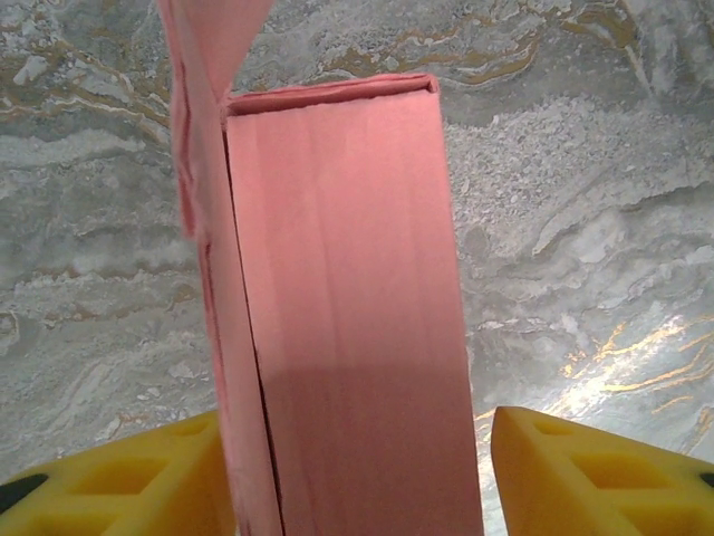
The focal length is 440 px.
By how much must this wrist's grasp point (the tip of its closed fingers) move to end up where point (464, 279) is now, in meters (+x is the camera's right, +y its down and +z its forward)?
(0.041, -0.030, 0.090)

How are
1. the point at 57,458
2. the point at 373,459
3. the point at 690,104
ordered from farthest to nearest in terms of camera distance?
1. the point at 57,458
2. the point at 690,104
3. the point at 373,459

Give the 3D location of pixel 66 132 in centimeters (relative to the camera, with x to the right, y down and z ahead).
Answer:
(-12.7, -5.8, 18.5)

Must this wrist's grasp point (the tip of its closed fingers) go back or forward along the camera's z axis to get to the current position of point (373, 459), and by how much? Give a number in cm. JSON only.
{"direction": "back", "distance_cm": 1.9}

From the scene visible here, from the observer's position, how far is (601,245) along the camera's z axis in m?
0.18

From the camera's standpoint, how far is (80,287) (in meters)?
0.19

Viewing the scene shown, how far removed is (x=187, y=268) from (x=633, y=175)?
19.0 centimetres

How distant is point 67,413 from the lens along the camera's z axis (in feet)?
0.64

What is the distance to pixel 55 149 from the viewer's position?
0.611ft

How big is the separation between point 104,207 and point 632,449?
202mm

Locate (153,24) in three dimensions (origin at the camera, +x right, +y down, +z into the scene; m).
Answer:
(-0.088, -0.102, 0.181)

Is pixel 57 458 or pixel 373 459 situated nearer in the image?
pixel 373 459

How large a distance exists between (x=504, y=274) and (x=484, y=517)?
0.11 metres

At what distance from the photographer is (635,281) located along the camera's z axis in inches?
7.09

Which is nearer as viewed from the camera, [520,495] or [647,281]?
[520,495]

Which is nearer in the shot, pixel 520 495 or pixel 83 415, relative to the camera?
pixel 520 495

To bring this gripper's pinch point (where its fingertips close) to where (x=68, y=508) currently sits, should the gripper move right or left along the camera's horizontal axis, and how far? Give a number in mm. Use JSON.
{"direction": "left", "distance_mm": 40}

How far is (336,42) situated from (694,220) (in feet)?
0.54

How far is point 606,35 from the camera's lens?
174 millimetres

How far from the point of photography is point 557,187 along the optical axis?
179 millimetres

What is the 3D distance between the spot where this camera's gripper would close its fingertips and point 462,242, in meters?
0.11

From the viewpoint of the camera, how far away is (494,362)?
0.18 m

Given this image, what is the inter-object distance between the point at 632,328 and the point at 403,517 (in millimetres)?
151

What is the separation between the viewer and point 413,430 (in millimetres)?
73

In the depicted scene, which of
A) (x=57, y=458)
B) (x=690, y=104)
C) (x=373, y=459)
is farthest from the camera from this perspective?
(x=57, y=458)

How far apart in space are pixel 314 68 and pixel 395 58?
3.4cm

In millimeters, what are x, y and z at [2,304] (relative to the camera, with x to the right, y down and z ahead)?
(-159, 16, 192)
